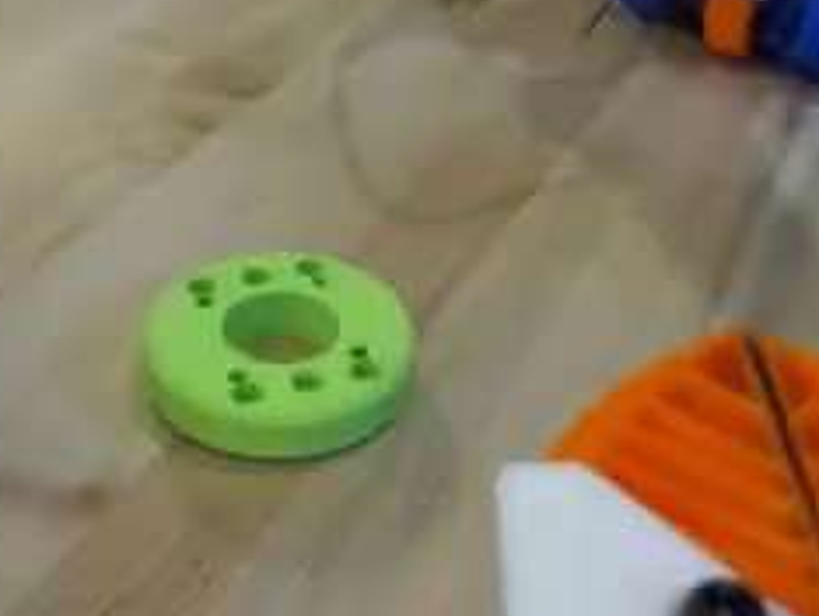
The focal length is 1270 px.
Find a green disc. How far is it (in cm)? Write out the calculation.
Location: (278, 348)
Endpoints: (145, 355), (414, 355)
Size in pixels = 414 - 145 = 269 px
Actual size ≈ 8.6 cm
Depth = focal length · actual size / size in pixels = 1270 · 8.6 / 269 = 40.6 cm
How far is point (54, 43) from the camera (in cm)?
60.3
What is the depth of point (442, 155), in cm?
55.1
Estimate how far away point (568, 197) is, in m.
0.534
